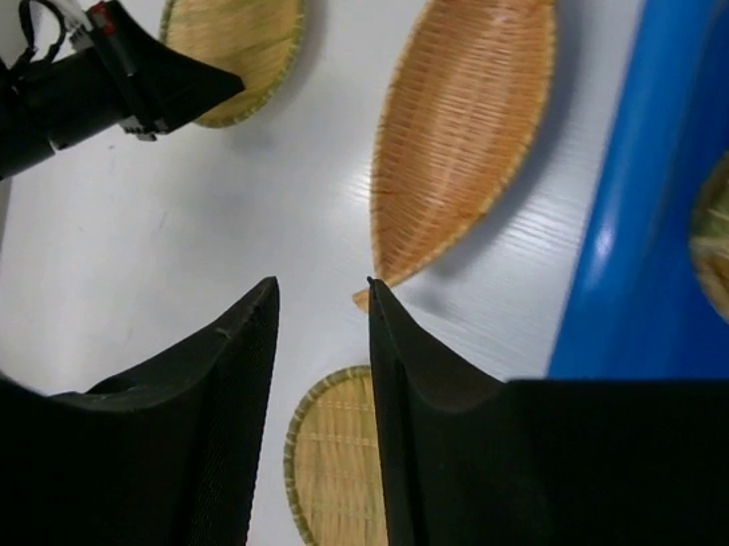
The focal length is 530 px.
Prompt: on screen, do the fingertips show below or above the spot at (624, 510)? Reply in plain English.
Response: The fingertips appear above the spot at (624, 510) in the picture.

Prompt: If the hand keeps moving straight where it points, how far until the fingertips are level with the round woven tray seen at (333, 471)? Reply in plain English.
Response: Measured along the approach axis, the fingertips are short of the round woven tray seen at (333, 471) by 3.1 cm.

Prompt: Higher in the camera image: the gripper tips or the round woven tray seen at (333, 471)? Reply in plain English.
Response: In the camera image, the gripper tips appear higher than the round woven tray seen at (333, 471).

